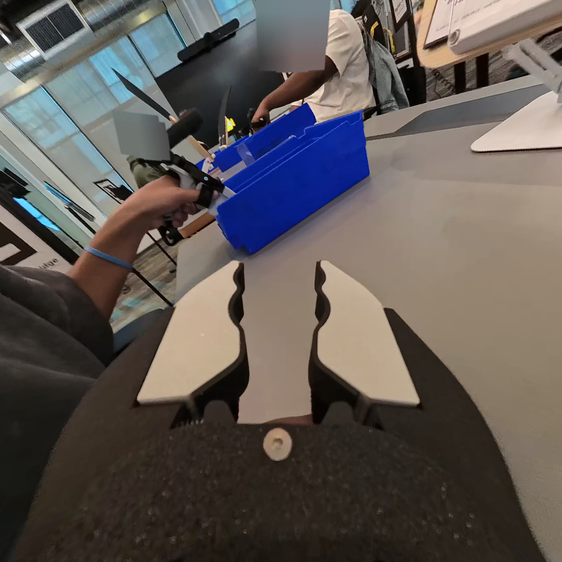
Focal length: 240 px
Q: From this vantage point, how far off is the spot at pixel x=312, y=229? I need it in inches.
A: 15.1
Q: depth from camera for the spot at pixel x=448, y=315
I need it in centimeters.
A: 17.3
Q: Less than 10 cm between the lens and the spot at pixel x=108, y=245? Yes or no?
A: no
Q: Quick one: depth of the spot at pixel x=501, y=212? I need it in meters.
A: 0.221
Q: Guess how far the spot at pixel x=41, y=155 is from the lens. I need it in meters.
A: 3.809
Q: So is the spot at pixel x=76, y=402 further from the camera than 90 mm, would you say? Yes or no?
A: yes
